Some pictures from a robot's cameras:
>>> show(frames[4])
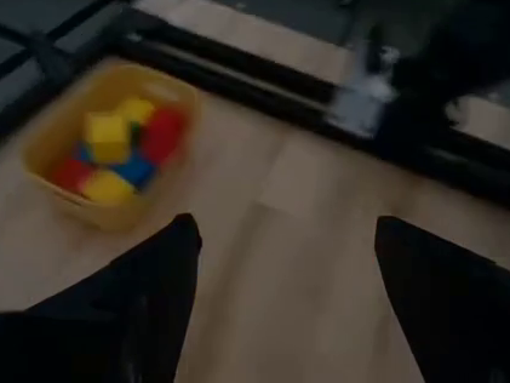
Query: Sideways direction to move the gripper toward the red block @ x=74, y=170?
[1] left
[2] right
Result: [1]
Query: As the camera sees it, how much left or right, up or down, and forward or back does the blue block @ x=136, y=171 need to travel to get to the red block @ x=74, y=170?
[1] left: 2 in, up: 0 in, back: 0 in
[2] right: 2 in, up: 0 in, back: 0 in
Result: [1]
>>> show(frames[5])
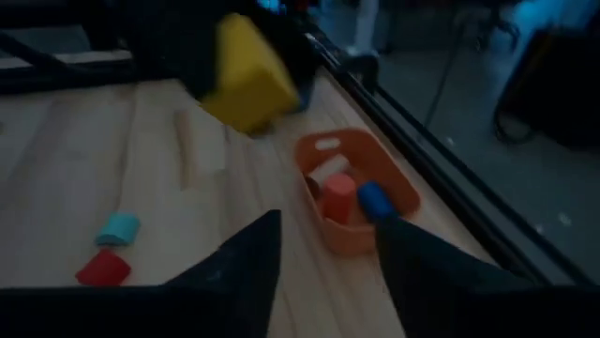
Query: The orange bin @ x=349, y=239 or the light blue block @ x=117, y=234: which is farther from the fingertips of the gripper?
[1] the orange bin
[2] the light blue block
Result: [2]
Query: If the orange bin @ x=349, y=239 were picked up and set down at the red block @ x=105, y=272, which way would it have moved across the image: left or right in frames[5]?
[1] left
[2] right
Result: [1]
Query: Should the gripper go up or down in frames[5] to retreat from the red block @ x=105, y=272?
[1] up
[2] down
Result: [1]
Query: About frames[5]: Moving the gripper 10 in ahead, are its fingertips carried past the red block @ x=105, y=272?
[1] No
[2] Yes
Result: [2]
